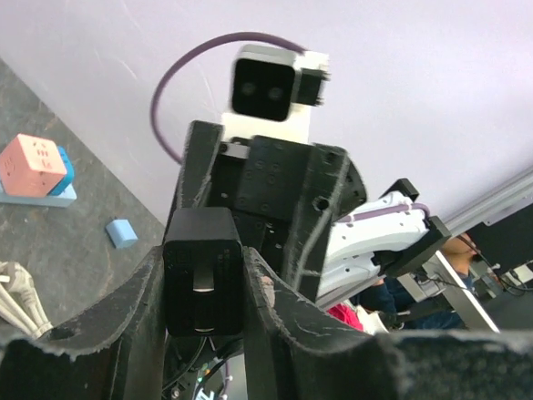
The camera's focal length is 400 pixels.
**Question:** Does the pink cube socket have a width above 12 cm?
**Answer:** no

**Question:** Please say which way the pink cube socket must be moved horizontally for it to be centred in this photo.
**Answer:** right

